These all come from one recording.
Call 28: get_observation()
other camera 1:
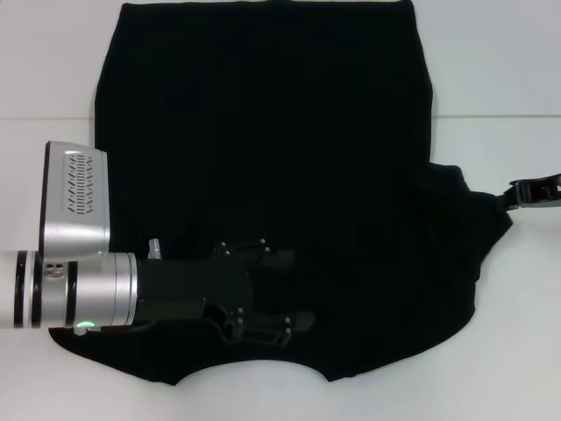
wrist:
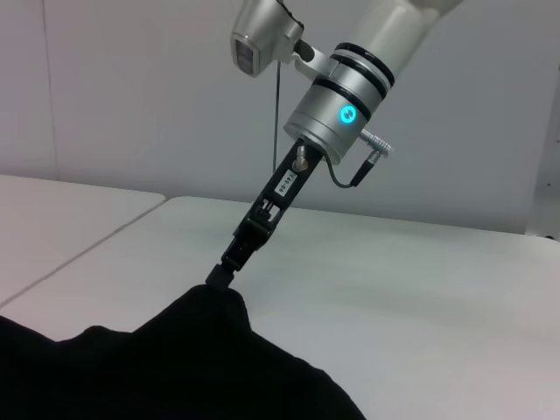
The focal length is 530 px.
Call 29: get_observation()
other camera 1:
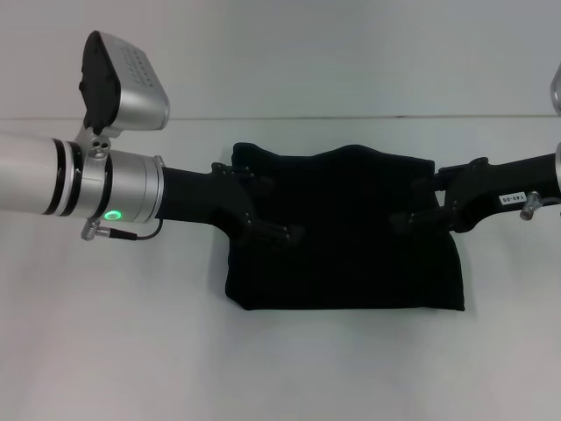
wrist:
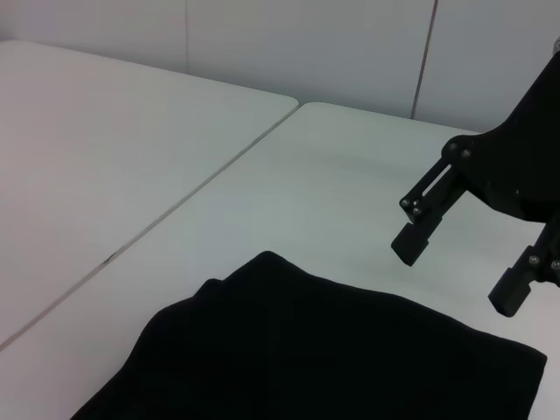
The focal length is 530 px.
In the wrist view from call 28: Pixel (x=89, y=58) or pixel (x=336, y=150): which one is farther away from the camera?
pixel (x=89, y=58)
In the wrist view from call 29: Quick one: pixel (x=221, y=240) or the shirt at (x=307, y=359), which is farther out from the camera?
pixel (x=221, y=240)
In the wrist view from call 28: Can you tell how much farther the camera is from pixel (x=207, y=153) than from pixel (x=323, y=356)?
396mm
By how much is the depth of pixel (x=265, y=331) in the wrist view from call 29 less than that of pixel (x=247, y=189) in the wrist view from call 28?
463mm
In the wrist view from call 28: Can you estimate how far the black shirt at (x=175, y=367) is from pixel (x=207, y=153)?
487mm
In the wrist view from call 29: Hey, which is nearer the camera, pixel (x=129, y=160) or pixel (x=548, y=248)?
pixel (x=548, y=248)
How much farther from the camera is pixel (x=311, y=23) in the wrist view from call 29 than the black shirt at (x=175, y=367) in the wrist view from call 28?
371mm
